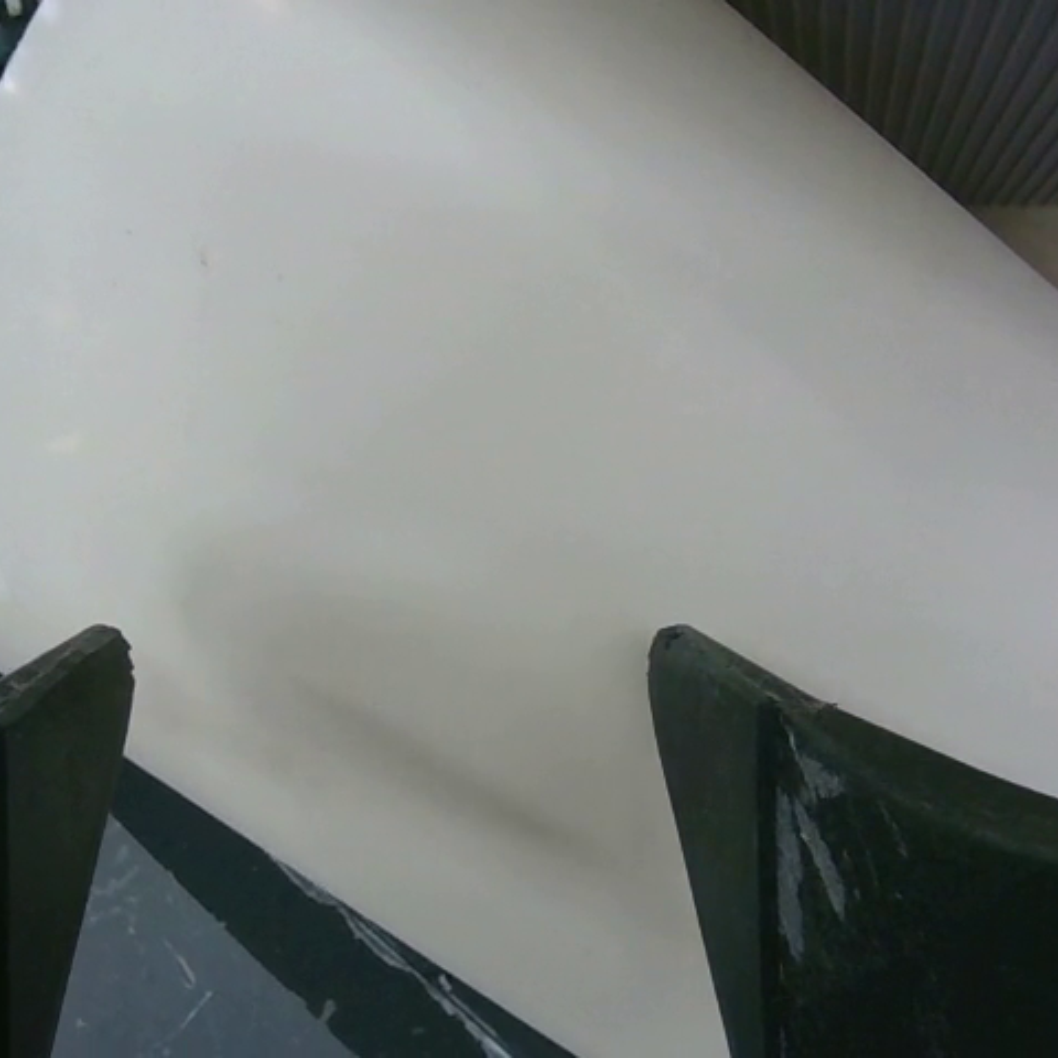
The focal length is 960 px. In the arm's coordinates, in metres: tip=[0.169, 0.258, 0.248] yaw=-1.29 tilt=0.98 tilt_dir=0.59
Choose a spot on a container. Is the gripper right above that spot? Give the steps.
Container: at (1056, 78)
Where the gripper would land: (436, 634)
Offset right in the image: about 0.111 m
Offset up in the image: about 0.122 m
Image right, in the arm's axes = (cos(yaw), sin(yaw)) = (cos(-1.29), sin(-1.29)) = (0.277, -0.961)
Image up, in the arm's axes = (-sin(yaw), cos(yaw)) = (0.961, 0.277)
Move = offset right * image right + offset up * image up = 0.111 * (0.277, -0.961) + 0.122 * (0.961, 0.277) = (0.148, -0.073) m
New position = tip + move = (0.169, 0.258) + (0.148, -0.073) = (0.317, 0.185) m
Length of the move = sqrt(0.148^2 + (-0.073)^2) = 0.165 m
Lined up (within 0.02 m)? 0.165 >= 0.02, so no
